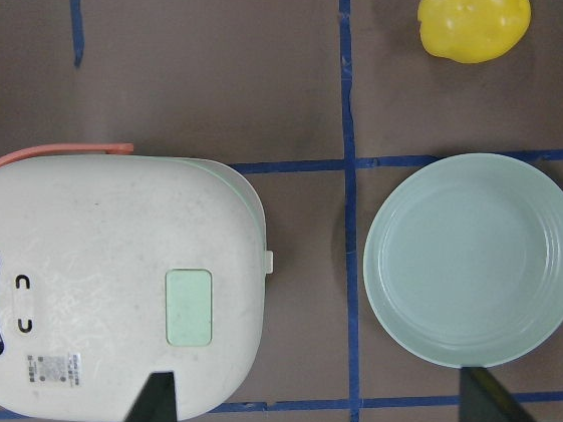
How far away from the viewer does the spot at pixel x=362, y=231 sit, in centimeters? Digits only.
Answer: 44.4
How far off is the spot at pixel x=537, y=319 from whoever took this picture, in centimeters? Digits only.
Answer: 44.0
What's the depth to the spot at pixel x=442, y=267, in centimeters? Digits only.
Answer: 43.9
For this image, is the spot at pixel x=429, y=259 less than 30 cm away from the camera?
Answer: No
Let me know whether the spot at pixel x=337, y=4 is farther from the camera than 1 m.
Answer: No
